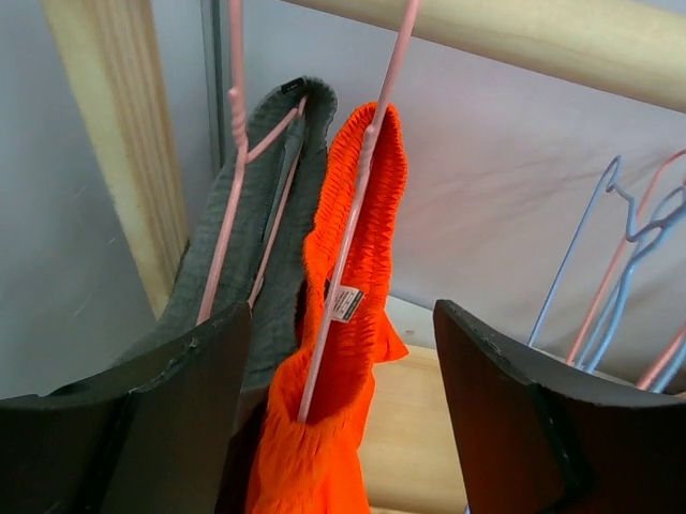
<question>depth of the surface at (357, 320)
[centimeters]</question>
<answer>Roughly 30.0 centimeters.</answer>
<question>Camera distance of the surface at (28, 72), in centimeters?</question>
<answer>Roughly 25.3 centimeters.</answer>
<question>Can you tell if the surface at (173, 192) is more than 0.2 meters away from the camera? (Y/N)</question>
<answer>Y.</answer>
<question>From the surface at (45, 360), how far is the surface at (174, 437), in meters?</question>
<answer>Roughly 0.368 meters.</answer>
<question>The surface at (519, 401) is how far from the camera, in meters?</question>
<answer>Roughly 0.079 meters.</answer>
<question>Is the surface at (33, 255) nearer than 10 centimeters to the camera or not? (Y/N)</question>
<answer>N.</answer>
